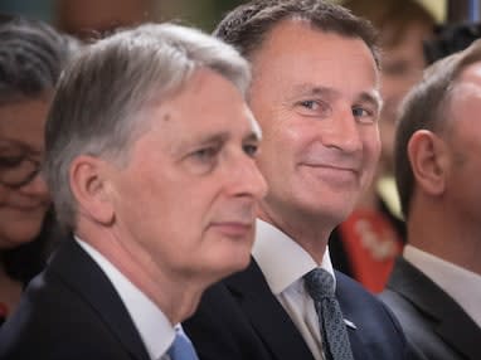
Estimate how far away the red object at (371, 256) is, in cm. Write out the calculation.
Endpoints: (356, 209), (382, 290)
Actual span: about 20.7 cm
Apparent span = sqrt((382 - 356)^2 + (290 - 209)^2) = 85 px
Focal length: about 2690 px
Depth = focal length * actual span / apparent span = 2690 * 20.7 / 85 = 655.1 cm
